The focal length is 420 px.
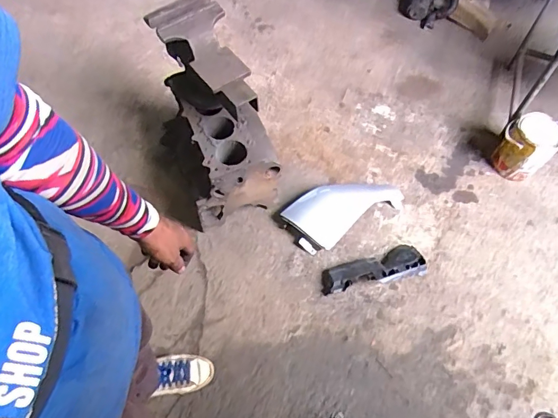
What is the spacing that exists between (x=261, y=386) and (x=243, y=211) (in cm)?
58.5

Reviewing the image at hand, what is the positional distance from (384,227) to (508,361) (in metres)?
0.567

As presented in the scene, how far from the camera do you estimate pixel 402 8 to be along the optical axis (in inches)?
82.30

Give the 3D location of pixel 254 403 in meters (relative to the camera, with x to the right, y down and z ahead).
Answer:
(-0.072, 0.580, 1.247)

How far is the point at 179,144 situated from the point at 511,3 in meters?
1.949

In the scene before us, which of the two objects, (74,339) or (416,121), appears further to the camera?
(416,121)

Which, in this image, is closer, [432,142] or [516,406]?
[516,406]

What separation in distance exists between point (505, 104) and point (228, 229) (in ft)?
4.564

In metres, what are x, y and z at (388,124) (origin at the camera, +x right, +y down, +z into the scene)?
(0.455, -0.352, 1.738)

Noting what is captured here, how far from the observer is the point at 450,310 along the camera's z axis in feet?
4.518

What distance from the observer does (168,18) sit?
3.987ft

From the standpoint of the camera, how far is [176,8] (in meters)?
1.233

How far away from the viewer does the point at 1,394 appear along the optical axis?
26.5 cm

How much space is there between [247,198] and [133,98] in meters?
0.860

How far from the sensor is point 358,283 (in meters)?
1.393

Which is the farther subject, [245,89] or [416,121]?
[416,121]

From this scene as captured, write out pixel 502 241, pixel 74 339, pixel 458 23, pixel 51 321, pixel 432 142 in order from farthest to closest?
pixel 458 23 > pixel 432 142 > pixel 502 241 > pixel 74 339 > pixel 51 321

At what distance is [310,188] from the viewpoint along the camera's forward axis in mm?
1550

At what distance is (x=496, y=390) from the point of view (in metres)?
1.262

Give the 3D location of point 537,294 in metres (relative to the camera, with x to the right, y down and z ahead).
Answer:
(0.867, 0.287, 1.402)

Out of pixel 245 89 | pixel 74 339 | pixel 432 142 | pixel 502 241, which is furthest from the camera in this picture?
pixel 432 142

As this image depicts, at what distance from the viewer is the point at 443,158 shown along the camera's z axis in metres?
1.660

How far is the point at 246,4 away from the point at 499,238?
1.757 meters
